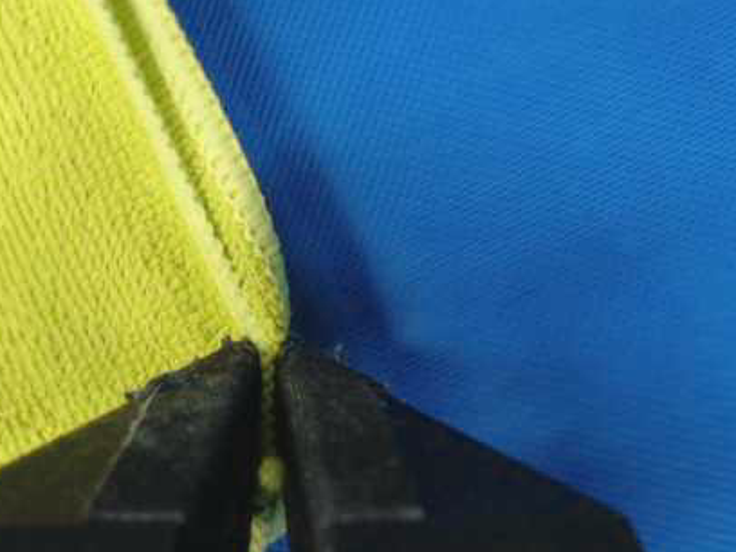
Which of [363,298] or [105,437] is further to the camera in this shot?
[363,298]

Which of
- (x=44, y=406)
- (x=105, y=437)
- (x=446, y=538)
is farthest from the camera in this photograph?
(x=44, y=406)

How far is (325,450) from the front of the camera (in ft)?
0.346

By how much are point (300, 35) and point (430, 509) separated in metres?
0.103

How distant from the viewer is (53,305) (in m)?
0.162

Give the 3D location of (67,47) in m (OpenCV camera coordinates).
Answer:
(-0.043, -0.033, 0.167)

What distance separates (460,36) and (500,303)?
0.131 ft

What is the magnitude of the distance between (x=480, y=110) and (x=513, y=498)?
0.306ft

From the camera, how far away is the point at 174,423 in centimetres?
11.3

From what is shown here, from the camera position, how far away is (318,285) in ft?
0.562

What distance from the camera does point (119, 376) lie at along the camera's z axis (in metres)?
0.162

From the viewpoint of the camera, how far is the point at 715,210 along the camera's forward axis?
0.574 ft

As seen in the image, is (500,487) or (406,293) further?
(406,293)

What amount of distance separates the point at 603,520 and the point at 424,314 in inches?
3.33

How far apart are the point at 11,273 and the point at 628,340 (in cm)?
8.9

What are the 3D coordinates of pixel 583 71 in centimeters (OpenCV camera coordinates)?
(3.2, -3.0, 17.7)

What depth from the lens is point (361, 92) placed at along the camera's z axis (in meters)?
0.175

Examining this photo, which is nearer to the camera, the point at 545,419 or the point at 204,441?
the point at 204,441

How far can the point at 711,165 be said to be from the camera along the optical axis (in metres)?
0.176

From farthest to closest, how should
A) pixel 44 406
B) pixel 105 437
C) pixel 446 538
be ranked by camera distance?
pixel 44 406, pixel 105 437, pixel 446 538

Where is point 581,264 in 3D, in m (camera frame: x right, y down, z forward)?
(0.031, -0.002, 0.173)

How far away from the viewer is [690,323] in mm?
173

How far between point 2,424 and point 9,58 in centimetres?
5.2
